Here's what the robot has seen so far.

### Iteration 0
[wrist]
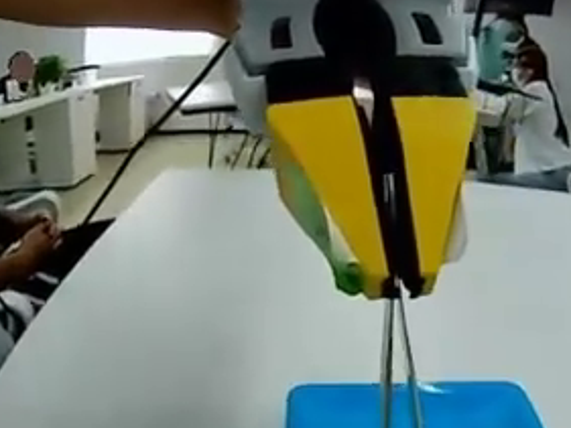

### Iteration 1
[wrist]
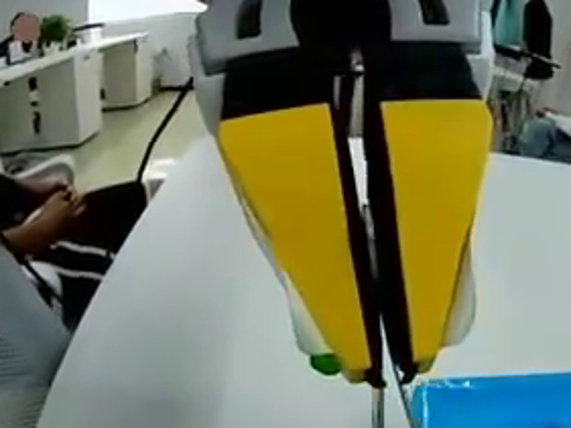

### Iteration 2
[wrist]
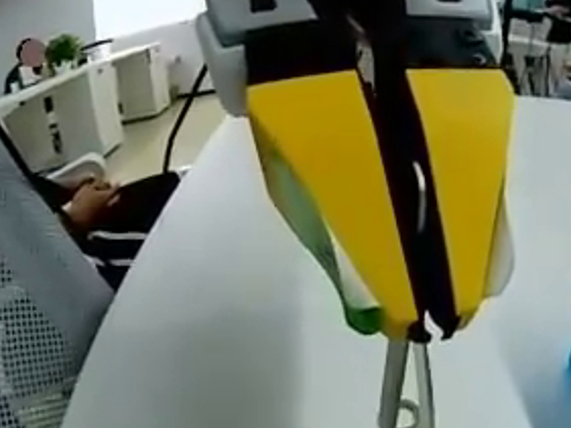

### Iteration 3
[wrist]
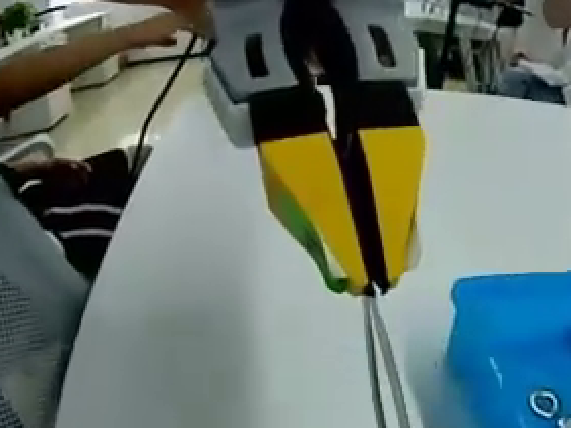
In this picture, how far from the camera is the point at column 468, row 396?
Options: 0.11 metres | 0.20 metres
0.20 metres
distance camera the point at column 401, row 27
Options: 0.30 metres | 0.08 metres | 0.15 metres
0.15 metres
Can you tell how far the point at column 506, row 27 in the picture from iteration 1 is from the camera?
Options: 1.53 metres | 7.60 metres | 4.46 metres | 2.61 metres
1.53 metres
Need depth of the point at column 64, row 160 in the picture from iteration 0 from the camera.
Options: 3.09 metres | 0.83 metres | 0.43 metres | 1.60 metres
3.09 metres
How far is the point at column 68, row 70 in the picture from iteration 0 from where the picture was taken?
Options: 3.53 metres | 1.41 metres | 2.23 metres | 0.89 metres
3.53 metres
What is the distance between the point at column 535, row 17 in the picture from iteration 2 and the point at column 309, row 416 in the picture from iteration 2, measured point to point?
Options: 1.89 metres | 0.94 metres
1.89 metres
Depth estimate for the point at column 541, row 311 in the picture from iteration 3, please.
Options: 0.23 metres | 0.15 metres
0.23 metres
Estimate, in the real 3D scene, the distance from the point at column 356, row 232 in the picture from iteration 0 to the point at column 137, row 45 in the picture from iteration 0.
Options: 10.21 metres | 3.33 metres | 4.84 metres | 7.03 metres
4.84 metres
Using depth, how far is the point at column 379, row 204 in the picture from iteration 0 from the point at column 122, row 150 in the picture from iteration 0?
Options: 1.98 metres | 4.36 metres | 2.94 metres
4.36 metres
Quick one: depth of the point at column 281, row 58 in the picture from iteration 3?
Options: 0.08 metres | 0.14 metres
0.14 metres
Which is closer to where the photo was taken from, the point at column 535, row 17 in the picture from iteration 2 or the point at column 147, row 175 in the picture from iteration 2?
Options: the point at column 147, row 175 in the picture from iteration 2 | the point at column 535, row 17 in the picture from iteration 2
the point at column 535, row 17 in the picture from iteration 2
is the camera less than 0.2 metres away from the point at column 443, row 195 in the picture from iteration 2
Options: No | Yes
Yes
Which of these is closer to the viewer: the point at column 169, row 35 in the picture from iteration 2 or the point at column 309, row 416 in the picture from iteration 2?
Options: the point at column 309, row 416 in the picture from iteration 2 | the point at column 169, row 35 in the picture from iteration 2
the point at column 309, row 416 in the picture from iteration 2
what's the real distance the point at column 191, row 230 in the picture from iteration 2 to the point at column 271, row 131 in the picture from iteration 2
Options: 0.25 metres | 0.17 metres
0.25 metres
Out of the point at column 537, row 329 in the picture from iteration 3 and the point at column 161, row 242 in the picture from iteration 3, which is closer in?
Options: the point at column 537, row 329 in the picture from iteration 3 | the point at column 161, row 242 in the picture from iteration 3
the point at column 537, row 329 in the picture from iteration 3
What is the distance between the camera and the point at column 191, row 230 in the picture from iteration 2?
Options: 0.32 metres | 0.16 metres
0.32 metres
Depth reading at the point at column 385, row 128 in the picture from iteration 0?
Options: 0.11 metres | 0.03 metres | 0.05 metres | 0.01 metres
0.11 metres
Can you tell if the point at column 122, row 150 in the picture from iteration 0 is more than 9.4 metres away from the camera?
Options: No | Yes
No
